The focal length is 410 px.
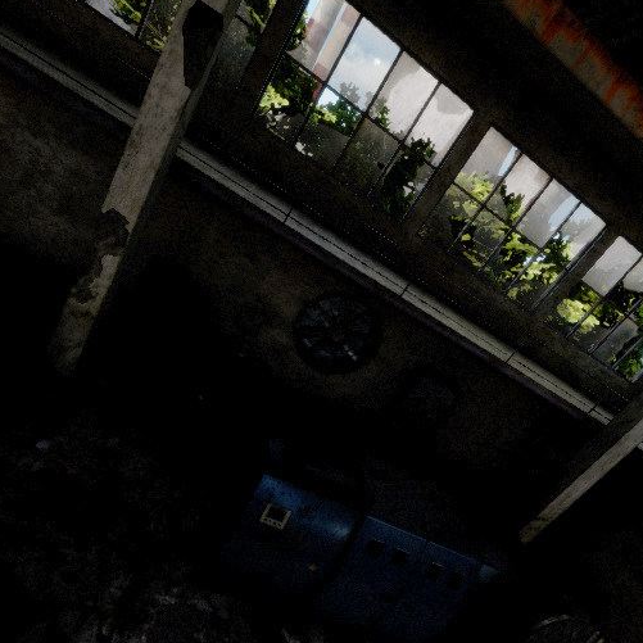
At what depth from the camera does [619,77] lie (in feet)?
18.3

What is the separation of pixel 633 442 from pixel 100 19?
1272 cm

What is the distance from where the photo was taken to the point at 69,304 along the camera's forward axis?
6.55 m

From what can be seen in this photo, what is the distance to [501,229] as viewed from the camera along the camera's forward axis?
50.8ft

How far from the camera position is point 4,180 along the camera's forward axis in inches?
344

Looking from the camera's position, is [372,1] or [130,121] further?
[372,1]

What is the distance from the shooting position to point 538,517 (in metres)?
8.56

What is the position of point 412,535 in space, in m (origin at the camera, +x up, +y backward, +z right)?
(-2.99, -5.40, 1.28)

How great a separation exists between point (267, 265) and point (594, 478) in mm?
8475

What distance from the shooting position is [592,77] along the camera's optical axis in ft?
18.3

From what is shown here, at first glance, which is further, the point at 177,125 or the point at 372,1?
the point at 372,1

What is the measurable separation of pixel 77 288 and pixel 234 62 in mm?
11486

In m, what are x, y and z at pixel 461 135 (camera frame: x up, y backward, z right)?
(3.76, -8.63, 2.90)

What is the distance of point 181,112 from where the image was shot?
565 centimetres

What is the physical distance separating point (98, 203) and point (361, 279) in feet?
18.9

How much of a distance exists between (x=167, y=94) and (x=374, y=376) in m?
7.37

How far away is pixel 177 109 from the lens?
564cm

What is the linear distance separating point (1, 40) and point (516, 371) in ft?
31.2

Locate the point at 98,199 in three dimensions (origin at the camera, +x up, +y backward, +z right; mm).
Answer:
(2420, -8890, -4501)

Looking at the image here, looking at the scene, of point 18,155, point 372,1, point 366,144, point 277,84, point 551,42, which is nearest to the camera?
point 551,42

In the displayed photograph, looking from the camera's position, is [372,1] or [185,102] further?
[372,1]

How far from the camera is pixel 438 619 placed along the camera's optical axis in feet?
18.3

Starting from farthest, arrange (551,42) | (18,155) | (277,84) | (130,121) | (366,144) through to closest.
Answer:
1. (366,144)
2. (277,84)
3. (18,155)
4. (130,121)
5. (551,42)
